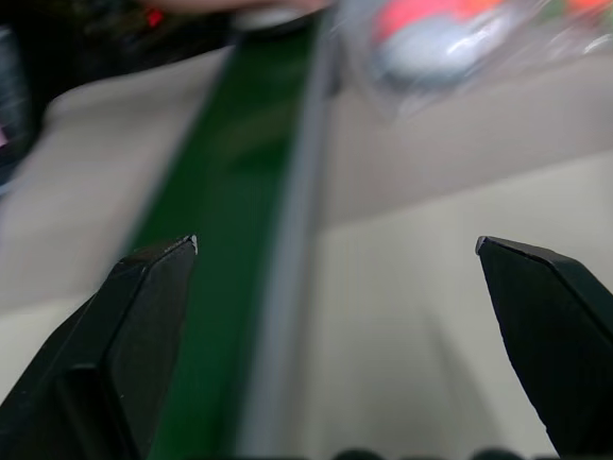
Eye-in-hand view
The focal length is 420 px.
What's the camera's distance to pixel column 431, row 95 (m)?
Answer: 0.375 m
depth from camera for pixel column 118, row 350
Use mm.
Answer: 63 mm
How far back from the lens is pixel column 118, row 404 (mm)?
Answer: 63 mm
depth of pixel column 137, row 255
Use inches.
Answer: 3.3 in
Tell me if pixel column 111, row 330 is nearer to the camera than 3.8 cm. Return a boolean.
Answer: false
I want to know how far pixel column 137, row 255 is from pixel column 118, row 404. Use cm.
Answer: 3.0 cm
